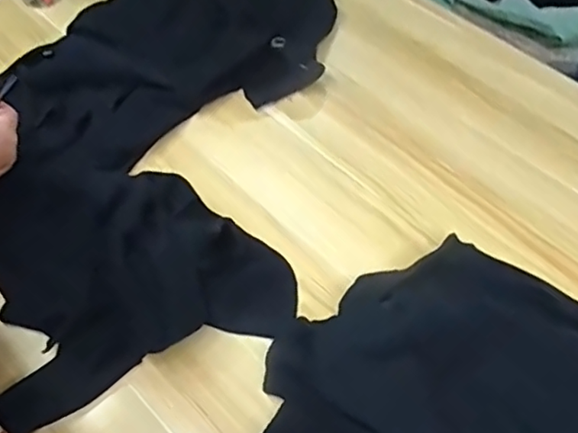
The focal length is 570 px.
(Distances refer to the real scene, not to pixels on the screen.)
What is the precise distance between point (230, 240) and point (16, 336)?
31.9cm

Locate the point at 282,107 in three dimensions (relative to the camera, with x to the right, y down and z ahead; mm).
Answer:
(-12, -171, 984)

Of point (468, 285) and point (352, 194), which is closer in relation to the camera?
point (468, 285)

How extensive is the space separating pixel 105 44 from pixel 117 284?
19.61 inches

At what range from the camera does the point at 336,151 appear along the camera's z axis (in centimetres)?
94.3

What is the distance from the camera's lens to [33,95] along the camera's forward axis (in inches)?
37.08

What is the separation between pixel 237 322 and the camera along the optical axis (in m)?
0.699

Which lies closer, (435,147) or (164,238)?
(164,238)

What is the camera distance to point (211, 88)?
96.5 cm

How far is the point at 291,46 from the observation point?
0.992 meters

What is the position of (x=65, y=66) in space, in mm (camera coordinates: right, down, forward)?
(-360, -233, 967)

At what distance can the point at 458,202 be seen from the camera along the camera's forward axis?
2.897 ft

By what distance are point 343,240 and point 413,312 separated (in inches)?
7.45

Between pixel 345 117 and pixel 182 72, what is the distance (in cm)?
27.2

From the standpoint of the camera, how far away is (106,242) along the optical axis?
66.3 cm

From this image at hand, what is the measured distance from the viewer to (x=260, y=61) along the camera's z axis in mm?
980

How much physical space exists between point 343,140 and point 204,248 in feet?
1.106

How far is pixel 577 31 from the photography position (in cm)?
213.5

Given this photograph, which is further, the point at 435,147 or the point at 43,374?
the point at 435,147

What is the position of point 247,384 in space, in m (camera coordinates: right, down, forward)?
(-0.052, 0.211, 0.690)

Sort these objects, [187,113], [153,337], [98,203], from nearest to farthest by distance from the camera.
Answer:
1. [153,337]
2. [98,203]
3. [187,113]

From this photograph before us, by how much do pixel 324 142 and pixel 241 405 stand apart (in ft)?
1.505

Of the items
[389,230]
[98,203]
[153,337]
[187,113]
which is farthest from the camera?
[187,113]
